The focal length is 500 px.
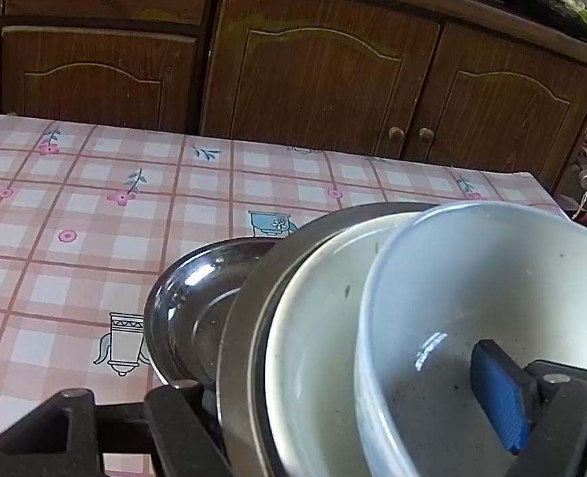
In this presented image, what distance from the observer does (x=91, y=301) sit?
398 mm

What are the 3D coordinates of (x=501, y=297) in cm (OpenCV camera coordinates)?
(6.5, 1.9, 14.8)

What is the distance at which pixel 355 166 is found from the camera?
0.674 m

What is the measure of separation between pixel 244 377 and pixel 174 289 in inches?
12.43

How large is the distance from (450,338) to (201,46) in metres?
0.732

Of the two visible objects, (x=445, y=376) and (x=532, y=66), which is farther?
(x=532, y=66)

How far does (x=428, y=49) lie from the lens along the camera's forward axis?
30.43 inches

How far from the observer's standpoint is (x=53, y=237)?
17.65 inches

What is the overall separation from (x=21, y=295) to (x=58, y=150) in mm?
247

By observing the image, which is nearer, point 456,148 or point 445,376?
point 445,376

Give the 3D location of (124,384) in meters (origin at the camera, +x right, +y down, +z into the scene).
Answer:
(-0.126, 0.104, 0.343)

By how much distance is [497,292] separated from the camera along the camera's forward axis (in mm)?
147

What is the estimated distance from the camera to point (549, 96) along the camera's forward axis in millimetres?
825

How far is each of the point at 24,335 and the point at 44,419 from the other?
12.66 inches

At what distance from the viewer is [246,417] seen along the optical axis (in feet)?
0.285

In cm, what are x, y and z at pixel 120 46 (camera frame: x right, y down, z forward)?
(-28.7, -30.3, 73.7)

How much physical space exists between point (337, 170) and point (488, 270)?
518 mm

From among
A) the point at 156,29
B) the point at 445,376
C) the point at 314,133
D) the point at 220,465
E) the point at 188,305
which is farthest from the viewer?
the point at 314,133

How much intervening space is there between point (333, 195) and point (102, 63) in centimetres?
45.7

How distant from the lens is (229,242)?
0.445 m

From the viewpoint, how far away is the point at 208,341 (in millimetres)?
386

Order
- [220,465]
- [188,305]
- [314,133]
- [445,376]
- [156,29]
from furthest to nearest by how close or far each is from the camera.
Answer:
1. [314,133]
2. [156,29]
3. [188,305]
4. [445,376]
5. [220,465]
